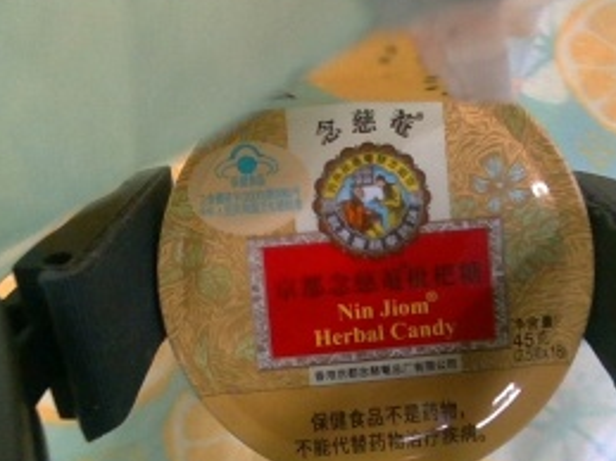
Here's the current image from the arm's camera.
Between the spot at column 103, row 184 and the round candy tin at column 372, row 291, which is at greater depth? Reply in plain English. The spot at column 103, row 184.
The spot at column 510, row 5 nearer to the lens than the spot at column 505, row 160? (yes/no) No
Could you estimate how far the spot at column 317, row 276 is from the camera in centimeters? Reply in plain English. 7.5 centimeters from the camera.
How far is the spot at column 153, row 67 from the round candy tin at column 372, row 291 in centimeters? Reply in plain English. roughly 10.3 centimeters
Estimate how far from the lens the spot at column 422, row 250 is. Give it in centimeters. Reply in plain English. Looks like 7.4 centimeters.
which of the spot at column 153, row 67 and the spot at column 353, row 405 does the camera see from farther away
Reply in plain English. Probably the spot at column 153, row 67.
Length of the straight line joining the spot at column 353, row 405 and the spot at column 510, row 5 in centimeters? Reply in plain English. Approximately 13.7 centimeters.
